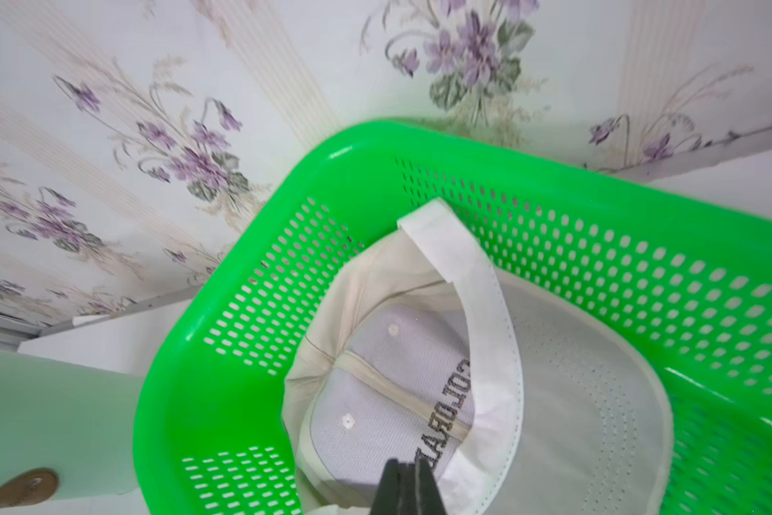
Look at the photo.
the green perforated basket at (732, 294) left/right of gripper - right
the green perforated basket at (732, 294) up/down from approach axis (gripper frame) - up 2.2cm
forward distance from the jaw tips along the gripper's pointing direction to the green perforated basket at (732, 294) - 6.5cm
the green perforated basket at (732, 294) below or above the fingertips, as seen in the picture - above
